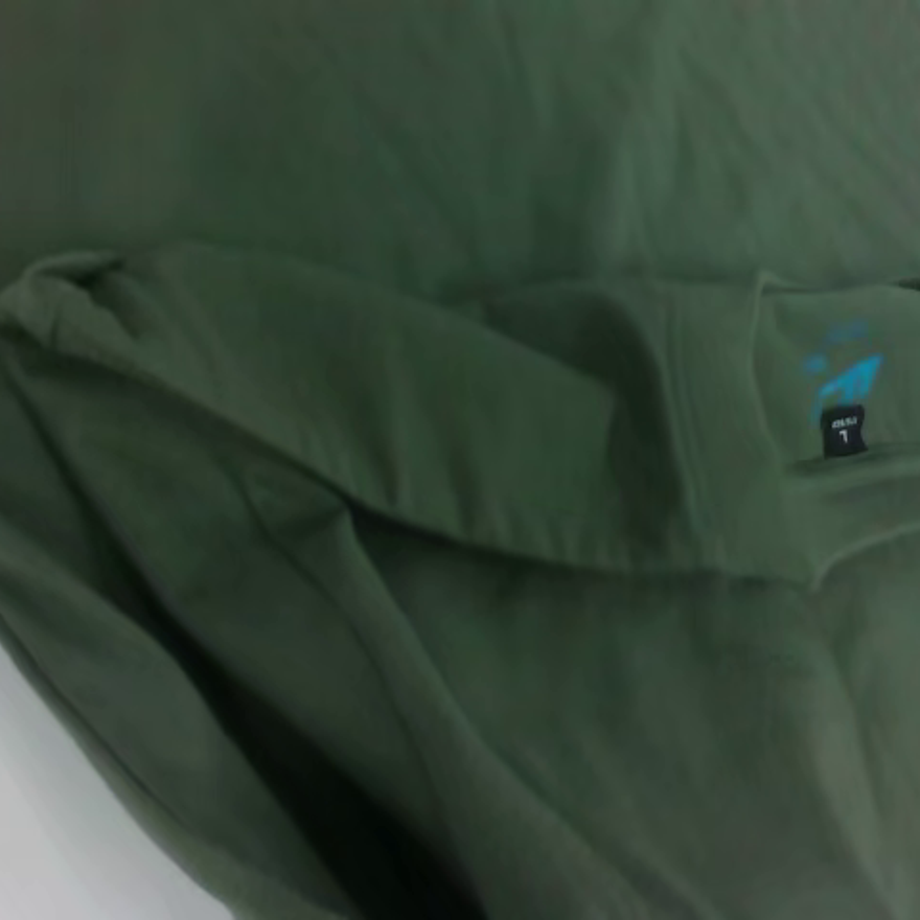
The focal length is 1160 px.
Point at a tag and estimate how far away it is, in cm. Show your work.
Location: (842, 420)
Edge pixels: (841, 406), (844, 454)
Size in the image = √((844 - 841)² + (454 - 406)²) = 48 px
Actual size ≈ 1.5 cm
Depth = focal length × actual size / size in the image = 1160 × 1.5 / 48 = 36.2 cm
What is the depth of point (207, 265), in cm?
26.6
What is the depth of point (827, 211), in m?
0.39
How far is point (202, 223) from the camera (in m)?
0.27
